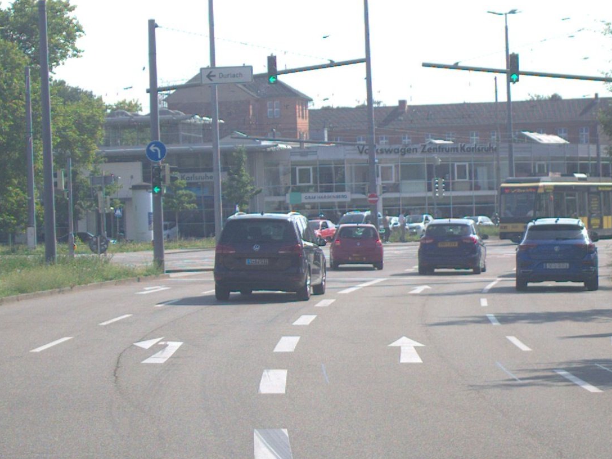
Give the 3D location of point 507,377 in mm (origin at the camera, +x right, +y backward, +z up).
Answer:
(2048, -19656, -1492)

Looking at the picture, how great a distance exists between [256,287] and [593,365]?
1721 centimetres

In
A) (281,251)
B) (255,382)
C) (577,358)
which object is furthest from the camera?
(281,251)

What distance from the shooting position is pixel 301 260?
37.2 meters

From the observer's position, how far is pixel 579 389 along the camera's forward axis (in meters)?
17.8

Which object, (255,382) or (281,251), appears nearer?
(255,382)

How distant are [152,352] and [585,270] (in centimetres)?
1990

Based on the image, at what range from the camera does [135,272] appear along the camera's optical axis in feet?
156

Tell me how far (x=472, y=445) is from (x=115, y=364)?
8297 mm

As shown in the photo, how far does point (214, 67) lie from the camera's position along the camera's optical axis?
54.5 metres

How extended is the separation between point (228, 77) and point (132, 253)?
6245 mm

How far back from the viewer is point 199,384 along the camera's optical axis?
1872cm

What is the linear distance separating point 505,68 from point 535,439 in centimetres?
4164

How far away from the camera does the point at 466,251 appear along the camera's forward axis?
2145 inches

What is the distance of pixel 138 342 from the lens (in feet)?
82.2

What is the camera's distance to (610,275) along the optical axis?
137 ft

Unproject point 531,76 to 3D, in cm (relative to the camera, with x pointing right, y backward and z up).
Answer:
(637, -5458, 431)

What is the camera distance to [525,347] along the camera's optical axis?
24.2 metres

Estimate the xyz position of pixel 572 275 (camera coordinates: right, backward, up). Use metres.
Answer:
(5.75, -41.70, -0.99)

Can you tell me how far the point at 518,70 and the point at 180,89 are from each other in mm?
9637

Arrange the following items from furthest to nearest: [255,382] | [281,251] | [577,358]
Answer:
[281,251] → [577,358] → [255,382]
